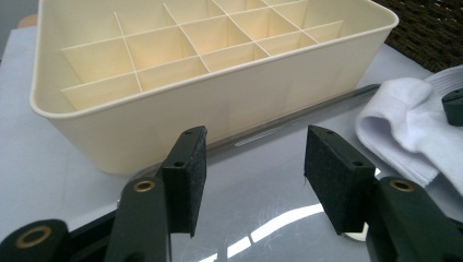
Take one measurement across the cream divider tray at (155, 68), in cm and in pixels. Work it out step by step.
Actual size ≈ 27.0 cm
Edge pixels: (33, 86), (354, 86)
Apparent size = 354 - 33 = 321 px
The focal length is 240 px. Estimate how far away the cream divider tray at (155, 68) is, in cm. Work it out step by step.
Distance from the camera = focal length · actual size / apparent size = 240 · 27.0 / 321 = 20.2 cm
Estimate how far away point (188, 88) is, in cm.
15.2
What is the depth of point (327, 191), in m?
0.09
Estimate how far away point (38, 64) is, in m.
0.16
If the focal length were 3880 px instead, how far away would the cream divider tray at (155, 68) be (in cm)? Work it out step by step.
Distance from the camera = focal length · actual size / apparent size = 3880 · 27.0 / 321 = 326.4 cm
